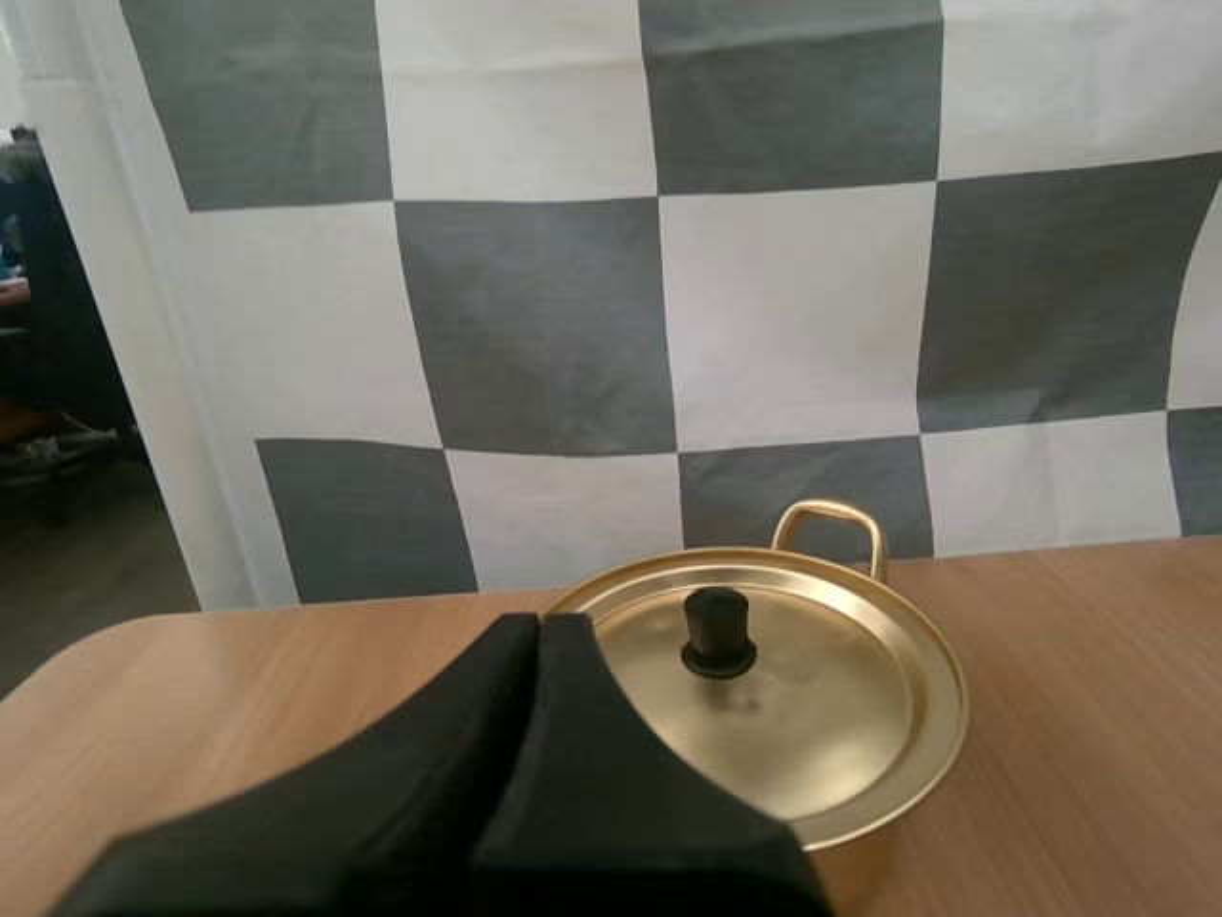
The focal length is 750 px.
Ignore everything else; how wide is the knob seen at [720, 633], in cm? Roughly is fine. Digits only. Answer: 2
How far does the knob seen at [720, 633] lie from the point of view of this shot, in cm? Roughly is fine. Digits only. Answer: 26
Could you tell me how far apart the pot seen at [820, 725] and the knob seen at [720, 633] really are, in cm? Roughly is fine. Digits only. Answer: 4
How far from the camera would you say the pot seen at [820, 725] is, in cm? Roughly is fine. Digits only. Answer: 25
